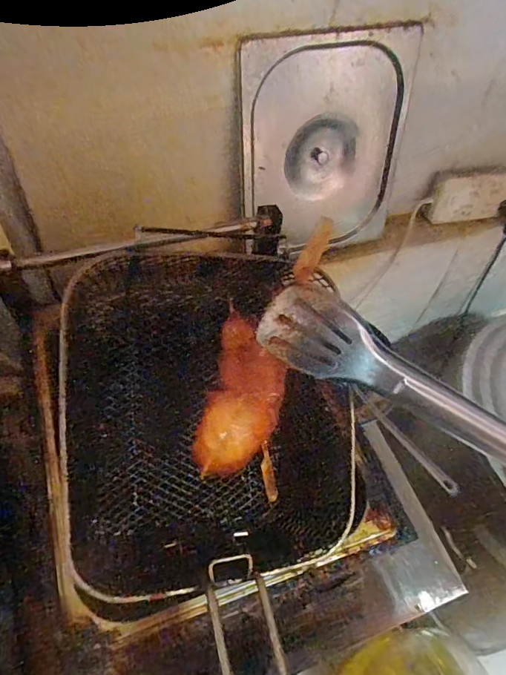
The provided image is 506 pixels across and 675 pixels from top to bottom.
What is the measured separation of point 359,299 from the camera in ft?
2.95

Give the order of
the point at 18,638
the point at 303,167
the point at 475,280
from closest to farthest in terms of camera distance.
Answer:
the point at 18,638
the point at 303,167
the point at 475,280

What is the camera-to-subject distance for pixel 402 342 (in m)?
1.08

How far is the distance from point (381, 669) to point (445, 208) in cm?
117.9

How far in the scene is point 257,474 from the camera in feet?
1.28

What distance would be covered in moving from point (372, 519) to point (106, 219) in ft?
1.81

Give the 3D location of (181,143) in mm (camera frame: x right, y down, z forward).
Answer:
(-104, -283, 661)

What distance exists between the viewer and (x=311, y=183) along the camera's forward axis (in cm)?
73.7

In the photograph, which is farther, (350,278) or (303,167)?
(350,278)

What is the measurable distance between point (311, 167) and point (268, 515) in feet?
1.79

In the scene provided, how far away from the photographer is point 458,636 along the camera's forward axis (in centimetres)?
101.8

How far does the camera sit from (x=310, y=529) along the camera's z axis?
1.262 ft

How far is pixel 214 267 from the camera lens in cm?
39.3

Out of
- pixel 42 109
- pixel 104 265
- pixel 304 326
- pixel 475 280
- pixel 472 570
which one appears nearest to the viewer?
pixel 304 326

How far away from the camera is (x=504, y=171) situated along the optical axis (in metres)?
0.85

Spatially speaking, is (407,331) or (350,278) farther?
(407,331)

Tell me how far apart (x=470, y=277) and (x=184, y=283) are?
0.79 meters

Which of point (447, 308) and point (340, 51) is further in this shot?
point (447, 308)

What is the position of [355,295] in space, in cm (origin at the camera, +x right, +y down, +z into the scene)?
(20.1, -8.2, 89.0)

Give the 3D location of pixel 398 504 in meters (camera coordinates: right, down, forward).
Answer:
(0.125, 0.144, 0.392)

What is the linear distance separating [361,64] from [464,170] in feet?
1.00

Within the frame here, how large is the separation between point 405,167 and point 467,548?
2.269 ft

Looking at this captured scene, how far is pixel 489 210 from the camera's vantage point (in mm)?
902
